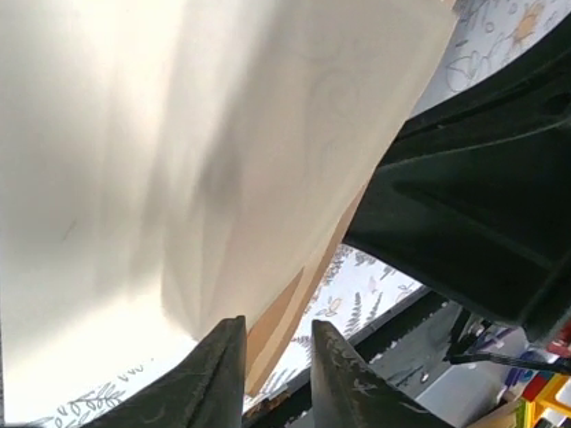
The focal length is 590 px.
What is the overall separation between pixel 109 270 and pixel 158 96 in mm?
47

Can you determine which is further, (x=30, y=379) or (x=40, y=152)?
(x=30, y=379)

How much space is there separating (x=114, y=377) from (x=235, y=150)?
3.16 inches

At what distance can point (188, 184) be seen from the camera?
0.502 feet

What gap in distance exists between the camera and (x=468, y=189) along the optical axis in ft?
0.54

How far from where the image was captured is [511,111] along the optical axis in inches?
6.14

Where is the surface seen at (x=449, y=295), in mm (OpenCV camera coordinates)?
(49, 25, 176)

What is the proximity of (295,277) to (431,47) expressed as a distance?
6.3cm

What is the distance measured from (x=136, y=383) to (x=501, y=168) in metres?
0.13

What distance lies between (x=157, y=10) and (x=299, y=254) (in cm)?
6.2

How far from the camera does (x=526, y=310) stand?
0.17 m

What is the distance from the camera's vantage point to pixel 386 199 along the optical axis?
17.3 cm

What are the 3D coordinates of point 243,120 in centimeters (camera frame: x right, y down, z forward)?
(-1.0, -2.3, 14.6)

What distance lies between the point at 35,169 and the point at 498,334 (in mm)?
443

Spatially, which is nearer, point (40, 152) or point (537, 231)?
point (40, 152)

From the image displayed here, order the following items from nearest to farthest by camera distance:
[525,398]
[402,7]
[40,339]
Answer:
1. [402,7]
2. [40,339]
3. [525,398]

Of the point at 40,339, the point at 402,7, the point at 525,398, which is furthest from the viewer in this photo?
the point at 525,398

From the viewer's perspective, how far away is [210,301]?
0.567ft

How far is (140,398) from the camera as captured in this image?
90 mm

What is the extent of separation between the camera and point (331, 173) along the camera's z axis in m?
0.13

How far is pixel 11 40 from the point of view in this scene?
0.340 feet

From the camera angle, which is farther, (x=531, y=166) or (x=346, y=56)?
(x=531, y=166)

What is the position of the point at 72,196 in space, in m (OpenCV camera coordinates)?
(-0.047, -0.004, 0.130)
